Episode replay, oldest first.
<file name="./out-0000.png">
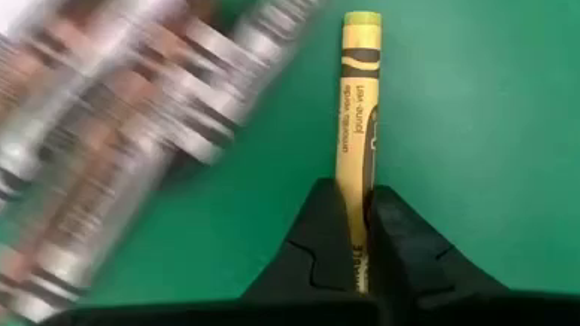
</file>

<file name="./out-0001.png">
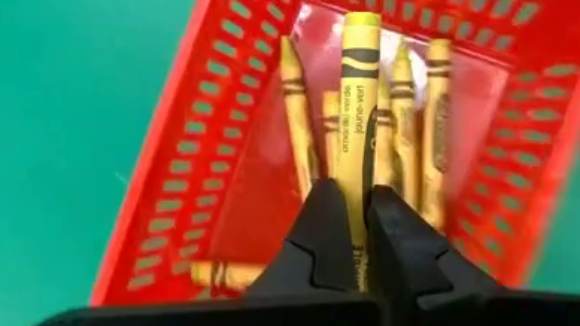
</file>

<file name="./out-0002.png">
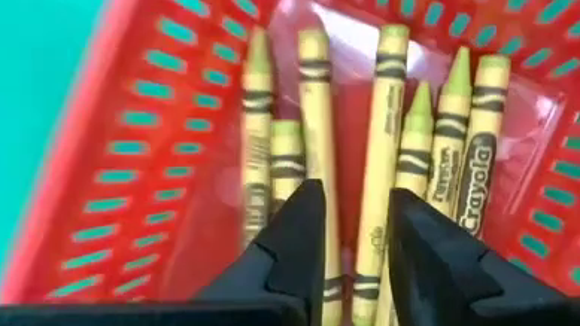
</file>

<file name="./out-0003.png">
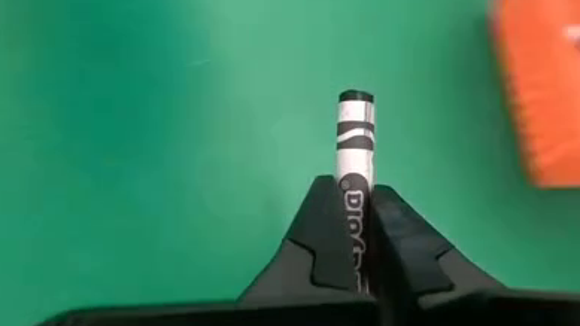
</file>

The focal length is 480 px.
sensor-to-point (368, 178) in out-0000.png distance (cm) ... 10.7
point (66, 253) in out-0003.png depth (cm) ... 18.8
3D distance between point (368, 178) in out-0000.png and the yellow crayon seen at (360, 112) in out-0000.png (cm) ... 1.5
